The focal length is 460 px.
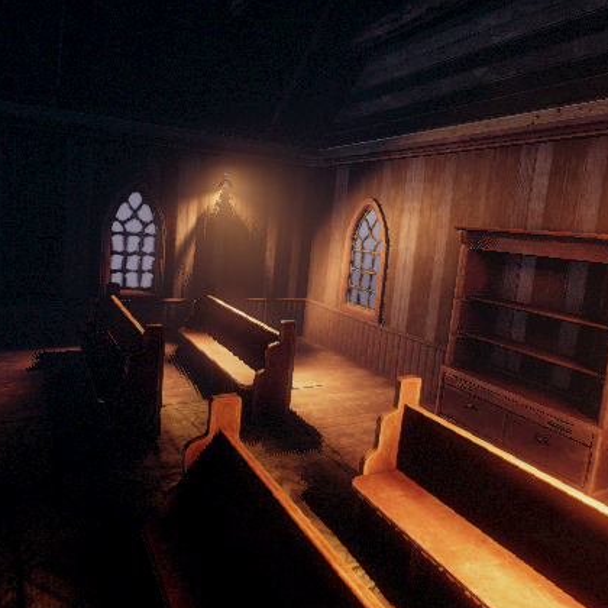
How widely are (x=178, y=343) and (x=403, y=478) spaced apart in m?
5.93

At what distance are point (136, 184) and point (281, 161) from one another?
3.05 metres

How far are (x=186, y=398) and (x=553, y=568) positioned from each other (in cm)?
457

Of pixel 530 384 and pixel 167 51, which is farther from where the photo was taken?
pixel 167 51

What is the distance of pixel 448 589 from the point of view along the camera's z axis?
3.68 m

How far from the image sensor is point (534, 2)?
602cm

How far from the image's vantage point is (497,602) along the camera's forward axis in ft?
9.53

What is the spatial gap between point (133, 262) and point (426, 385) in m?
10.7

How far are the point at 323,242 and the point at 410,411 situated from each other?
20.7 ft

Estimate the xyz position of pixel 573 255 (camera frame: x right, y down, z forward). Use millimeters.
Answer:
(2809, -536, 5265)

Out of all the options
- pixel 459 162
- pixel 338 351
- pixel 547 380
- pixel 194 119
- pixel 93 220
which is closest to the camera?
pixel 547 380

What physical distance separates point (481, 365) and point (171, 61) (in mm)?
6772

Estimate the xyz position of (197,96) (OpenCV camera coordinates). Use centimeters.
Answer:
(-196, -381, 807)

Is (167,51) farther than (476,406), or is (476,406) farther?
(167,51)

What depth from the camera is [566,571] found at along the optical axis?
307cm

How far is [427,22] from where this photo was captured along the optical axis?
6.75 meters

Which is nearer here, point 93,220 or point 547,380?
point 547,380

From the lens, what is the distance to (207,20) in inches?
276

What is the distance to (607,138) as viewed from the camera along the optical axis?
5391mm

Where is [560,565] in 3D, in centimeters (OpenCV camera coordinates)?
(151, 155, 310)

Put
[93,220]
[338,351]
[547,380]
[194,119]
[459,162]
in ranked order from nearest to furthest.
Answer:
[547,380], [459,162], [93,220], [194,119], [338,351]

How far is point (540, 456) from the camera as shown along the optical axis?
5.53m

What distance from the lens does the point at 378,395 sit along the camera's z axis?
7.45 metres
